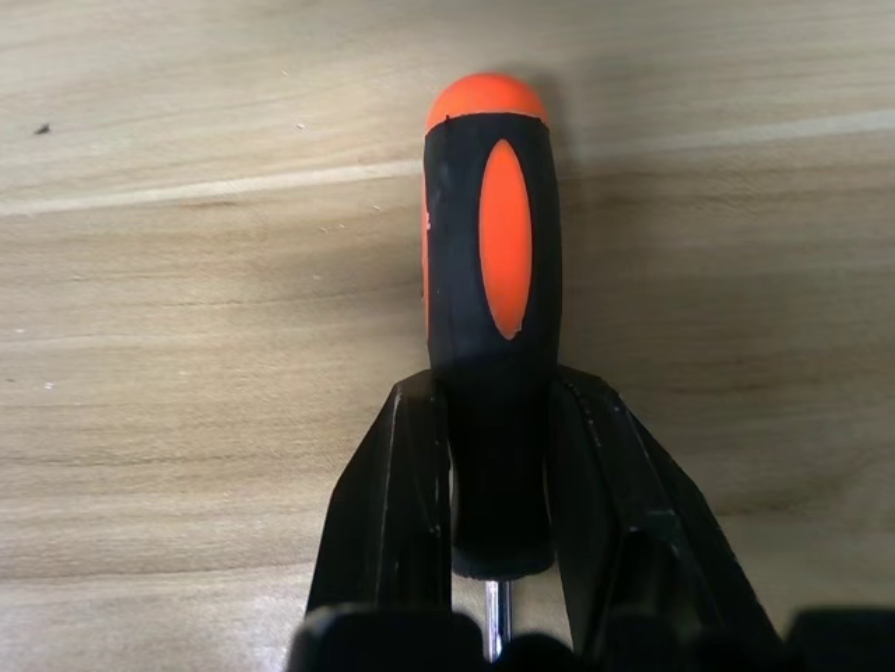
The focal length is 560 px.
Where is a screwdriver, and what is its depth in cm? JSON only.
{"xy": [492, 238], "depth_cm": 8.8}
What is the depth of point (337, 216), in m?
0.119
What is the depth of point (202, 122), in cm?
12.4
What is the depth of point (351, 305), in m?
0.116
